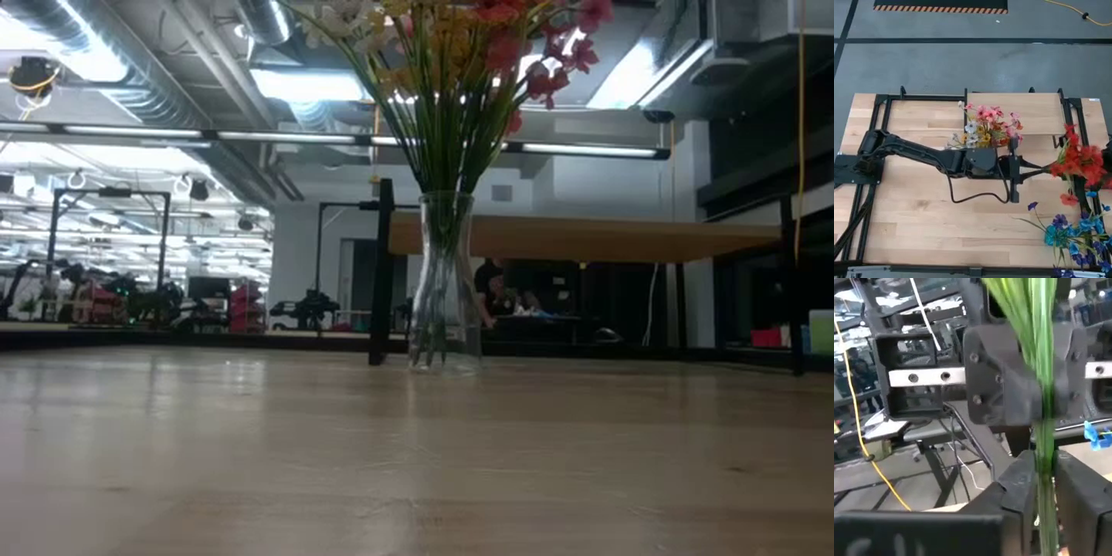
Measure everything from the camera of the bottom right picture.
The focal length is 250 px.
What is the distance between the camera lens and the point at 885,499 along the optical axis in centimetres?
253.0

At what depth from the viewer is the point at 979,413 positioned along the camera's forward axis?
0.156m

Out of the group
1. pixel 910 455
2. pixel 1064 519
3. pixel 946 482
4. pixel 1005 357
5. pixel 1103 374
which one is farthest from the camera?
pixel 910 455

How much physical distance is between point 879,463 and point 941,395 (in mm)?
3410

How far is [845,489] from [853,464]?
692 millimetres

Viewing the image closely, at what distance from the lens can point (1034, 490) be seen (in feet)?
0.266

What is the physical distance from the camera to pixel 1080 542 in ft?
0.222

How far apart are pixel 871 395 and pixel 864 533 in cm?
379.6

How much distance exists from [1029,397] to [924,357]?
0.320 feet

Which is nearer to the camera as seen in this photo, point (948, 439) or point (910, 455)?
point (948, 439)

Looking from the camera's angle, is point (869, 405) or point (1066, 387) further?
point (869, 405)

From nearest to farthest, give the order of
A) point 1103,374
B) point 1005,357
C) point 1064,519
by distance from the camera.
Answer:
point 1064,519, point 1005,357, point 1103,374

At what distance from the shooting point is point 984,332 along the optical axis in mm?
142

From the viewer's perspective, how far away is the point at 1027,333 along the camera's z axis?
10.1 centimetres

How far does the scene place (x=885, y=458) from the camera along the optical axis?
11.206 feet

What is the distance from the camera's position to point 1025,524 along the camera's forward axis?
0.066 metres

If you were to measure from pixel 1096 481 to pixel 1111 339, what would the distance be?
12.6 centimetres

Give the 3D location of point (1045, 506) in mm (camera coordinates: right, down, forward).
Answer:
(30, 37, 99)

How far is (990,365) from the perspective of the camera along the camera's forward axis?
0.478 feet

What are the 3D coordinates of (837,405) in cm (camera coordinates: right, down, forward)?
(-181.5, -16.1, 371.3)

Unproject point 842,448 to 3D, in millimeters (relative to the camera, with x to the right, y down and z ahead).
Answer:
(-880, 215, 1856)

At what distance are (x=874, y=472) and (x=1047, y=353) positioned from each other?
331.7 cm

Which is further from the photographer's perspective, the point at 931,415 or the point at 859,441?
the point at 859,441
